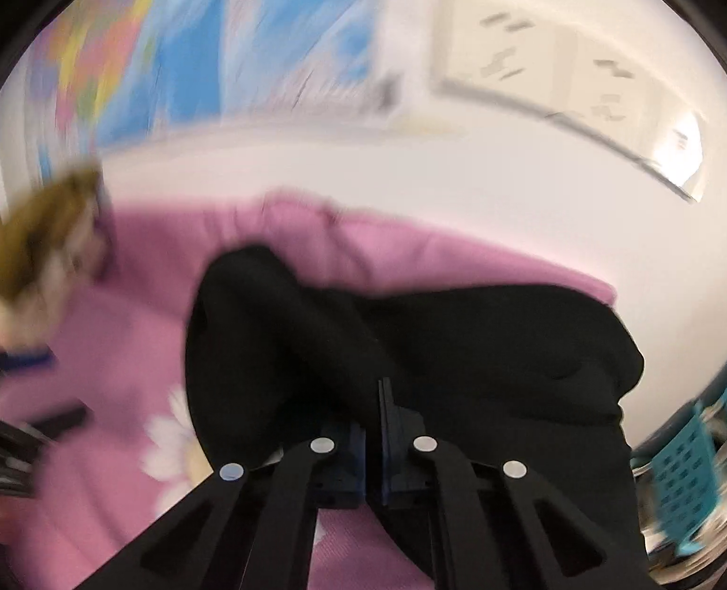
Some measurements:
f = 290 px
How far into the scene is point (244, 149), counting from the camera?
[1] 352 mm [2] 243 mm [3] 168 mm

2

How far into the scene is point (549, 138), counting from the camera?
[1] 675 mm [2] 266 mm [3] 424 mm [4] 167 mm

4

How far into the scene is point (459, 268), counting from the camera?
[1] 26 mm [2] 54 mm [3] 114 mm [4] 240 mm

4

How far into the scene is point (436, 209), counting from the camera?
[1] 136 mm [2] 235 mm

2

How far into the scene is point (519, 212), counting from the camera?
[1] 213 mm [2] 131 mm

1

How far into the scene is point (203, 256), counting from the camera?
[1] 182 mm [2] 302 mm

2

